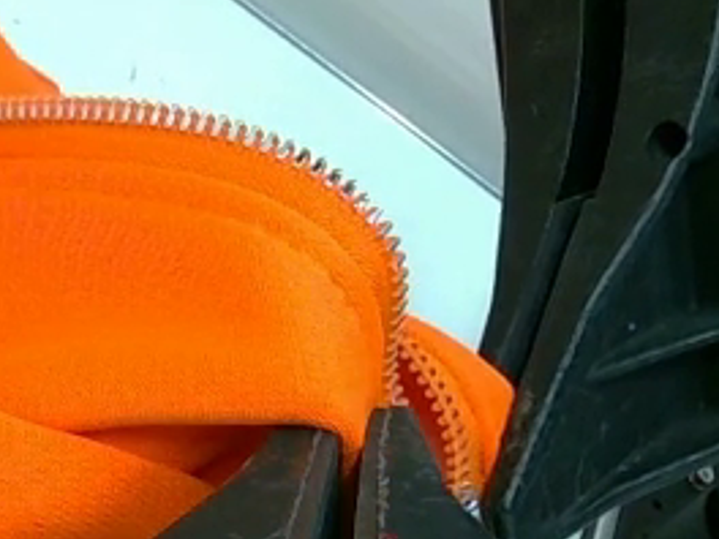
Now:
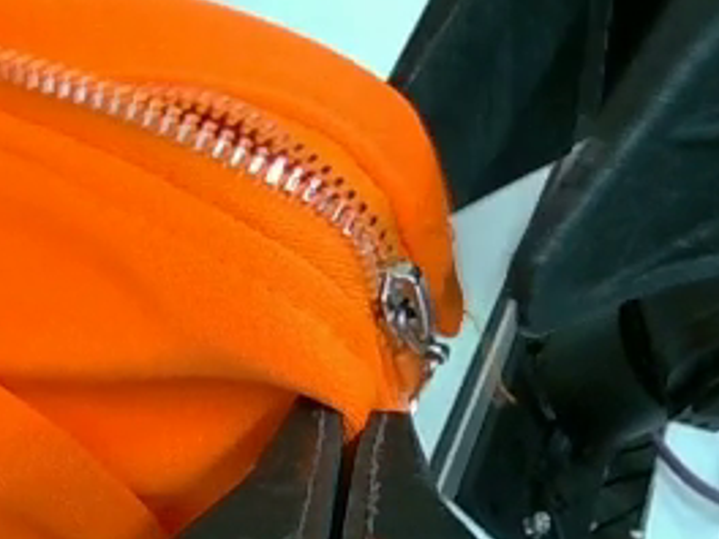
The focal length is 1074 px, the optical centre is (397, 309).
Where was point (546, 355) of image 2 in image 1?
out of view
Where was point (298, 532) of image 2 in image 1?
on the gripper
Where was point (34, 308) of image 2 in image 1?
out of view
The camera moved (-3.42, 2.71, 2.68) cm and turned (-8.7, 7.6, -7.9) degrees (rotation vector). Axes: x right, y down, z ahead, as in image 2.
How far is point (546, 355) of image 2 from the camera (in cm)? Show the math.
In image 1: out of view, so can't triangulate
Depth by eye ≈ 51.6 cm
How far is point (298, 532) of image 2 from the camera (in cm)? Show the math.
In image 1: it moves with the camera, so can't triangulate
Depth by eye ≈ 9.7 cm
